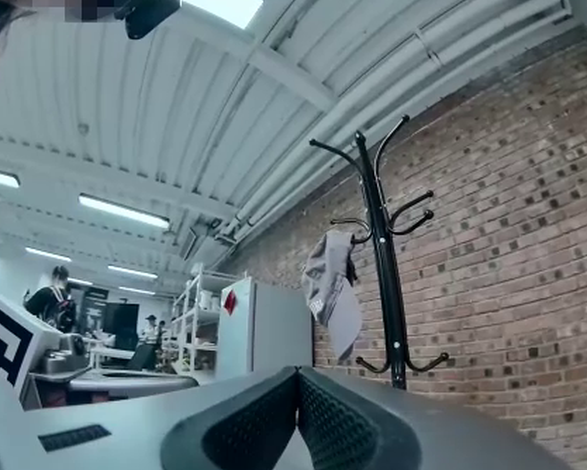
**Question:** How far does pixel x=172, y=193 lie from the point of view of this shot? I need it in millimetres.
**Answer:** Its depth is about 2266 millimetres.

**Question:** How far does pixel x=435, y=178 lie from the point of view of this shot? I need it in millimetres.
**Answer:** Its depth is about 1092 millimetres.

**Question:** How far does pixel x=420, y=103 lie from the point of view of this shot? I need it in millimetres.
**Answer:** Its depth is about 1216 millimetres.

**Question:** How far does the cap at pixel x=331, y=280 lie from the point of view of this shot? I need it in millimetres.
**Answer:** Its depth is about 435 millimetres.

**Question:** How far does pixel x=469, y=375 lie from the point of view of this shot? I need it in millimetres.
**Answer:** Its depth is about 658 millimetres.

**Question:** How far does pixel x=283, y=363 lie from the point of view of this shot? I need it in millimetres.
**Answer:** Its depth is about 1210 millimetres.

